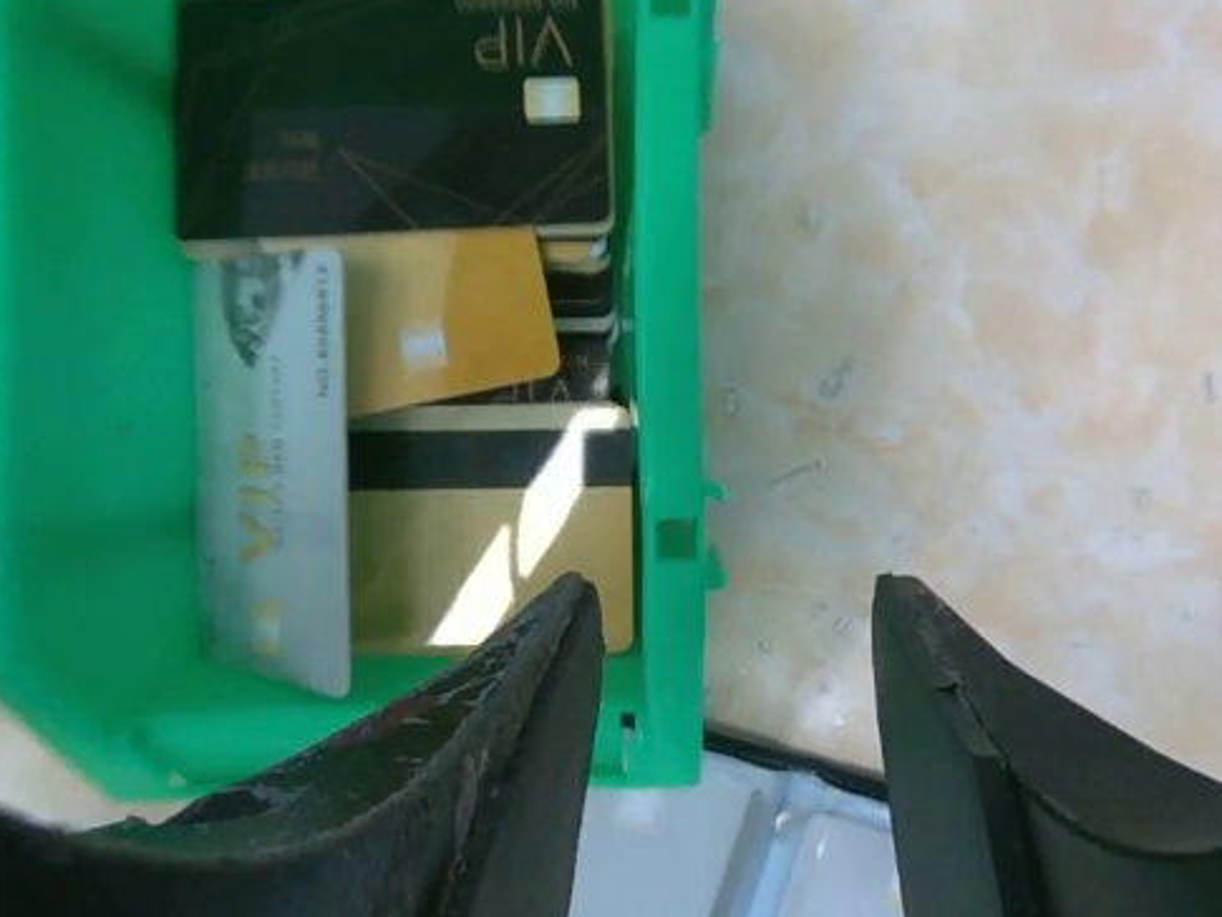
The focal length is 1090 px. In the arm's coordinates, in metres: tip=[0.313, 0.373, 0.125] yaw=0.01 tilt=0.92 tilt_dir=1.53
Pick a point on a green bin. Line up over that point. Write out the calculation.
Green bin: pixel (56, 210)
Going straight down, the gripper lands at: (719, 552)
Offset right in the image ≈ -0.114 m
Offset up in the image ≈ 0.060 m
Image right, in the arm's axes = (cos(yaw), sin(yaw)) = (cos(0.01), sin(0.01)) = (1.000, 0.010)
Image up, in the arm's axes = (-sin(yaw), cos(yaw)) = (-0.010, 1.000)
Move = offset right * image right + offset up * image up = -0.114 * (1.000, 0.010) + 0.060 * (-0.010, 1.000) = (-0.115, 0.059) m
Target = tip + move = (0.313, 0.373) + (-0.115, 0.059) = (0.198, 0.432) m
Distance to move = sqrt((-0.115)^2 + 0.059^2) = 0.129 m
Lined up to begin with (within 0.02 m)? 0.129 >= 0.02, so no
